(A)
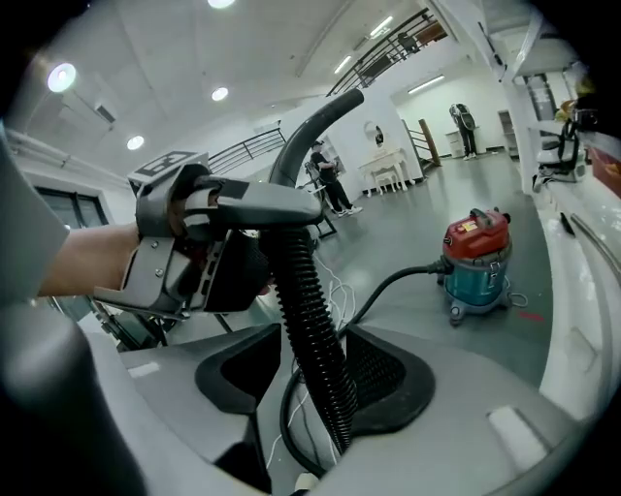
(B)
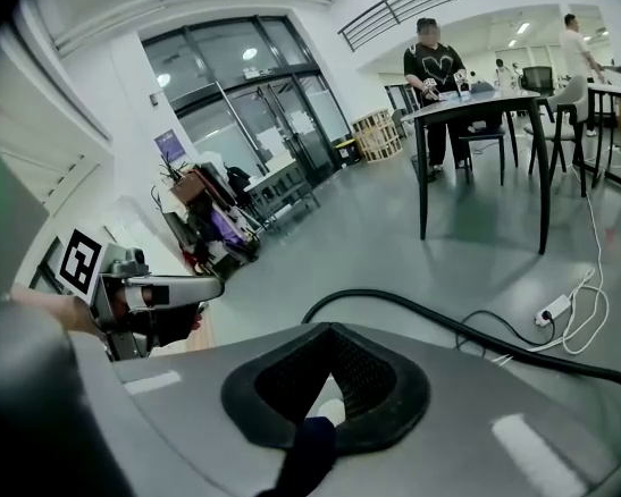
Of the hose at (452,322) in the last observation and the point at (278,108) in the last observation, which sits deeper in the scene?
The point at (278,108) in the last observation

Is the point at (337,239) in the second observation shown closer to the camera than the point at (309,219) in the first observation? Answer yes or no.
No

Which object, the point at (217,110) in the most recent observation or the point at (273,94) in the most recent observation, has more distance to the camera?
The point at (273,94) in the most recent observation

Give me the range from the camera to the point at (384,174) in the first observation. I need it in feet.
8.7 ft

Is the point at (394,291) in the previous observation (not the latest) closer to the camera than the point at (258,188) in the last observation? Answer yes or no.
Yes

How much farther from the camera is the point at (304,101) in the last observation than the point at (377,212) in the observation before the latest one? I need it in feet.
2.9 ft

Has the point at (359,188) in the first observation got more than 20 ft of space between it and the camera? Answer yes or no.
No

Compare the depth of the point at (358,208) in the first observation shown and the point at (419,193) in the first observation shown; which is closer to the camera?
The point at (419,193) in the first observation shown

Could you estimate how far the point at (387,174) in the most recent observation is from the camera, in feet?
7.1 ft

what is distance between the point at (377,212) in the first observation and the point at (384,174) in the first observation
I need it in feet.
3.7 ft

